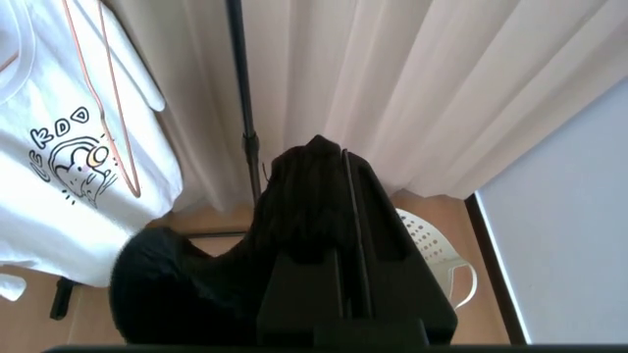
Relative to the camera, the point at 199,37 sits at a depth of sixty-nine centimetres.
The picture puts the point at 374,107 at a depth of eighty-eight centimetres.
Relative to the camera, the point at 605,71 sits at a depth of eighty-two centimetres.
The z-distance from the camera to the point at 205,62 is seventy-five centimetres.
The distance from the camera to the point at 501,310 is one hundred thirty-three centimetres.
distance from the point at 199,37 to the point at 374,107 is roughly forty-seven centimetres
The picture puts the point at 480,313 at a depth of one hundred thirty-two centimetres.
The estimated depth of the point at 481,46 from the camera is seventy-two centimetres.
